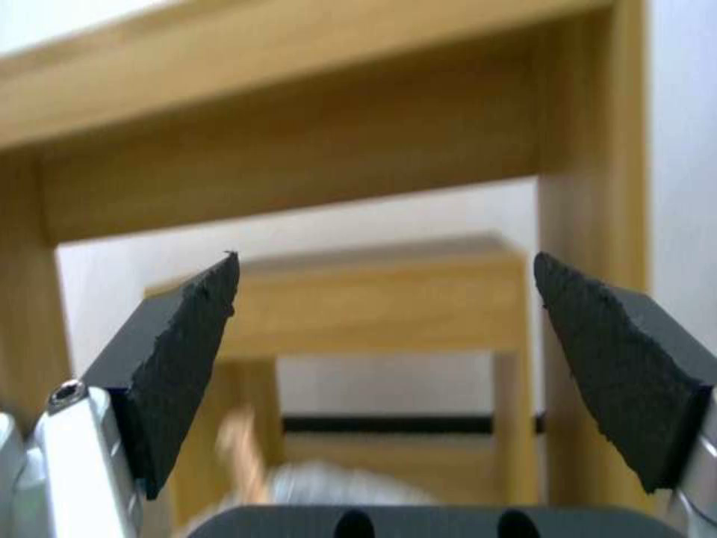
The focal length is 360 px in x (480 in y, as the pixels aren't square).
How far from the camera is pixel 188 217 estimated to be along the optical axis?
93.1cm

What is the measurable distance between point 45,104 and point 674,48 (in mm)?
1345

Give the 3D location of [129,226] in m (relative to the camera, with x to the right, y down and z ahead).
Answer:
(-0.627, -0.080, 0.969)

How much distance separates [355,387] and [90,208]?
34.25 inches

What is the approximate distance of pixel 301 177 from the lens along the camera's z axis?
0.854 metres

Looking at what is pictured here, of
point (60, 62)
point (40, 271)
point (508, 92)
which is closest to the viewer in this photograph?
point (60, 62)

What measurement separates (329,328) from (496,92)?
51.1 cm

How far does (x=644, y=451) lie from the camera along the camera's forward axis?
0.271 feet

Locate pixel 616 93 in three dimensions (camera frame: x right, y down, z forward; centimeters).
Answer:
(27.4, -13.9, 38.8)

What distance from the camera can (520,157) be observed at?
2.454ft

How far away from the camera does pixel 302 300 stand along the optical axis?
520 millimetres

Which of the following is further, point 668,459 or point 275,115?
point 275,115

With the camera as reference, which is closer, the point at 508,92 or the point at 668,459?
the point at 668,459

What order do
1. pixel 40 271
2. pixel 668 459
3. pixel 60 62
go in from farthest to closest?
1. pixel 40 271
2. pixel 60 62
3. pixel 668 459

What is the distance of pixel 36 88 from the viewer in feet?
1.789

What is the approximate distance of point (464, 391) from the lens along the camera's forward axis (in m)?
1.110

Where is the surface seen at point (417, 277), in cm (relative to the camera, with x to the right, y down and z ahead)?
(7.3, 1.2, 47.8)

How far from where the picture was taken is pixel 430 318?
47.7cm

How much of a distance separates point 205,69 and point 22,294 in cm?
86.6

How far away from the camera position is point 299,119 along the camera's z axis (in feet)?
2.729

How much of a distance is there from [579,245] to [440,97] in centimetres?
37.1

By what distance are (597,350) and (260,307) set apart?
48.7cm

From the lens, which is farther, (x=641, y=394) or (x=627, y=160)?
(x=627, y=160)
